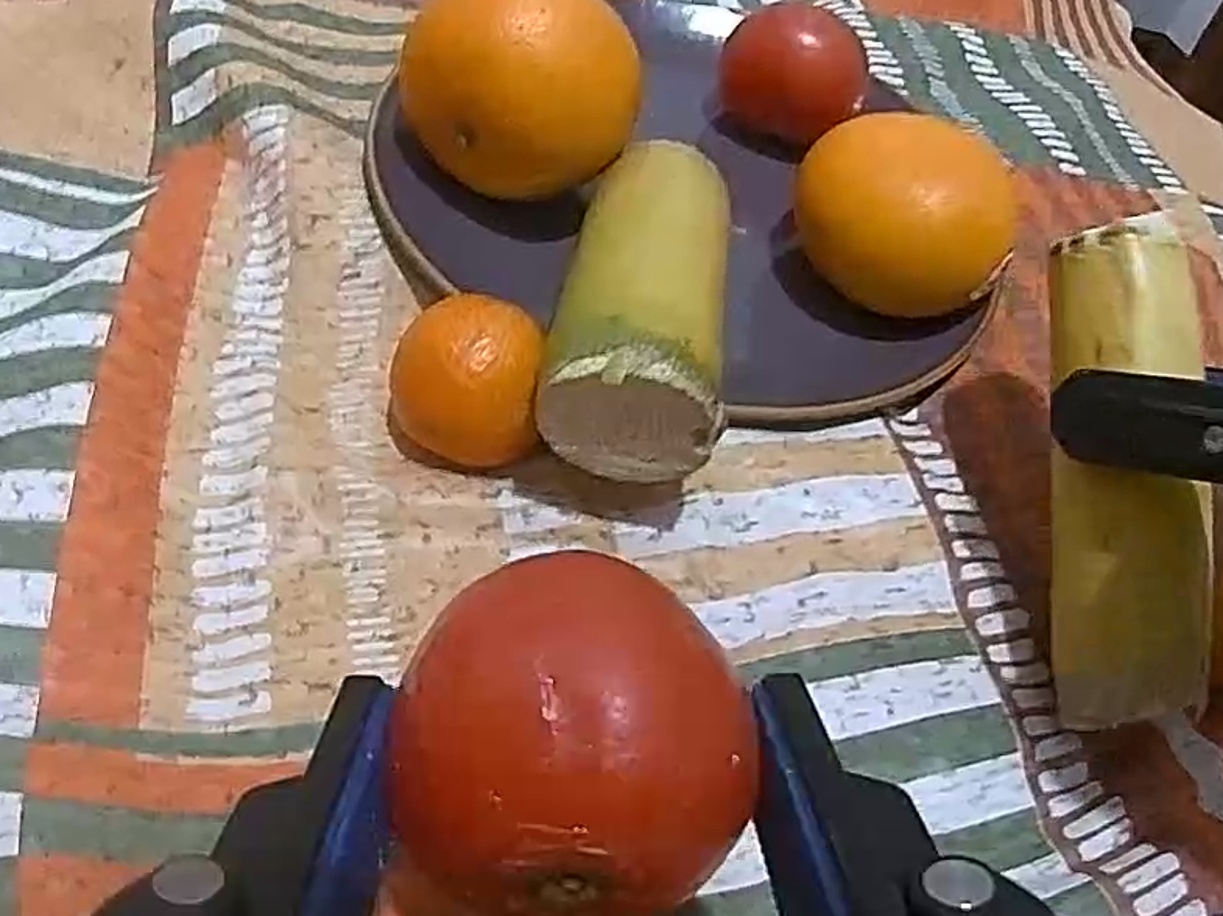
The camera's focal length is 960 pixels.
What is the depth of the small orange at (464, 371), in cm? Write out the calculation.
Actual size ≈ 3.8 cm
Edge pixels: (458, 470), (470, 293)
Apparent size = √((470 - 458)² + (470 - 293)²) = 177 px
Distance from the camera = focal length × actual size / apparent size = 960 × 3.8 / 177 = 20.6 cm
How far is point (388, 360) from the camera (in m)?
0.23
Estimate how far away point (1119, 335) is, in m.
0.17
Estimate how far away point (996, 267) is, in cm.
23.8
